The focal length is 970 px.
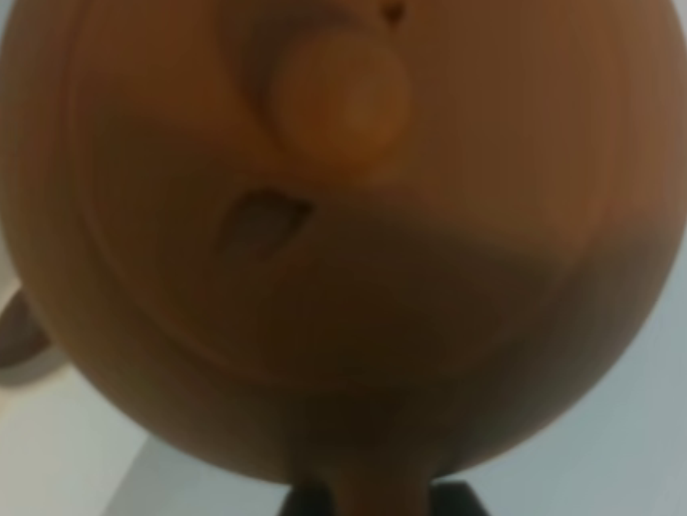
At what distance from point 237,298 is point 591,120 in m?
0.042

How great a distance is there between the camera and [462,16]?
0.327 feet

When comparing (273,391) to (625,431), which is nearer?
(273,391)

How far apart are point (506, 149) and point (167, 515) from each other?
1.309 ft

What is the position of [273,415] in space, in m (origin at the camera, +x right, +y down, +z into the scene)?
(-0.008, 0.017, 0.105)

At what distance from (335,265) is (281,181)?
0.41 inches

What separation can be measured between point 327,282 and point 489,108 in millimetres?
25

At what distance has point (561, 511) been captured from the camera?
41.2 centimetres

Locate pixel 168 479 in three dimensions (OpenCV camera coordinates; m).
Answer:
(-0.083, 0.105, 0.461)

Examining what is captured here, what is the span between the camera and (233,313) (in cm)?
10.2

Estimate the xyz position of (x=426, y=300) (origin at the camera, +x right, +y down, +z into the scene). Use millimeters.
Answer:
(9, 4, 102)

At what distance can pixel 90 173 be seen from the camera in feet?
0.328

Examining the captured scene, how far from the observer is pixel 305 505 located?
0.352 feet

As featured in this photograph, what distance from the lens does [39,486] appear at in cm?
39.3

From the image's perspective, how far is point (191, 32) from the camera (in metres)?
0.099

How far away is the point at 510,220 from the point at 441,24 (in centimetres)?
2.1

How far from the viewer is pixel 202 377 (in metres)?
0.104

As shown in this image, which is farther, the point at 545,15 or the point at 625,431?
the point at 625,431

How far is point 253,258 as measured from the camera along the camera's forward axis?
4.00 inches
